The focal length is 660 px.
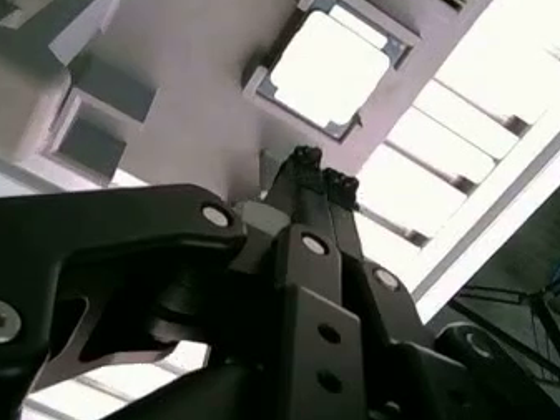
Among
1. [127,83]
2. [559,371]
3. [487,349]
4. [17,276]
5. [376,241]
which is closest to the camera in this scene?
[17,276]

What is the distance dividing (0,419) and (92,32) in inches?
9.38

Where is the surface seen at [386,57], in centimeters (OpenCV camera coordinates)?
(4.7, -6.7, 29.8)

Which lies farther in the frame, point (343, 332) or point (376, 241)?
point (376, 241)

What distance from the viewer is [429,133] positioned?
0.34 meters

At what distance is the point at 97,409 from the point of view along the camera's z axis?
0.43 metres

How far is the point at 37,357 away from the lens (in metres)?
0.07

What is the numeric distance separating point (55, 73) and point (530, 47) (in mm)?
232

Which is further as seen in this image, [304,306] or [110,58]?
[110,58]

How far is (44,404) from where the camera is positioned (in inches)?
17.03

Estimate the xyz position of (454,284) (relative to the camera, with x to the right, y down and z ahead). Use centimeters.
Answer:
(10.2, 4.4, 38.7)

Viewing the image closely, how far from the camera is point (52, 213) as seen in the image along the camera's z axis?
94 millimetres

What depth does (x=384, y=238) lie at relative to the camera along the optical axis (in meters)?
0.37

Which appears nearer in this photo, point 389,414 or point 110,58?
point 389,414

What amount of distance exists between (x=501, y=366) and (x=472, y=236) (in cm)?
26.5

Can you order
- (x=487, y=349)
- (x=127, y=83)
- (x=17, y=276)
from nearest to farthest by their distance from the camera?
1. (x=17, y=276)
2. (x=487, y=349)
3. (x=127, y=83)

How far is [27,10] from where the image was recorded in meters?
0.30

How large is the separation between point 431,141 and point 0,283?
11.46 inches

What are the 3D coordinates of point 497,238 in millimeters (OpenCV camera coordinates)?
(121, 16, 371)

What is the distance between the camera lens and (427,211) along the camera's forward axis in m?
0.36

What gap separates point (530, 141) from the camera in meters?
0.34

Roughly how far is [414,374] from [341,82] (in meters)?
0.22
